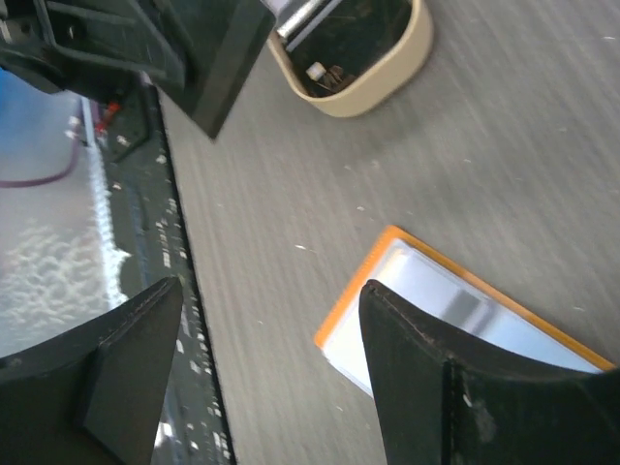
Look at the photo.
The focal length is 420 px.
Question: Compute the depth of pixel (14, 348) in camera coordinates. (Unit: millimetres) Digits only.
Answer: 552

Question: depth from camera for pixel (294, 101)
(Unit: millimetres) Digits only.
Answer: 360

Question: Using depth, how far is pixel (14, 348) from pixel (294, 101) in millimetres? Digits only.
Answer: 524

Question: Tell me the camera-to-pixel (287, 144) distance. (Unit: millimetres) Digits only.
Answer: 357

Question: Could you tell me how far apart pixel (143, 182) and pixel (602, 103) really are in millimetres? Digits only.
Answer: 402

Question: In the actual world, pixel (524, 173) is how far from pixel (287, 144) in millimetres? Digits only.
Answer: 181

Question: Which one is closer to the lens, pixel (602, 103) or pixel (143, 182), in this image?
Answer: pixel (602, 103)

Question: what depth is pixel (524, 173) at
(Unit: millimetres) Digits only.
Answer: 260

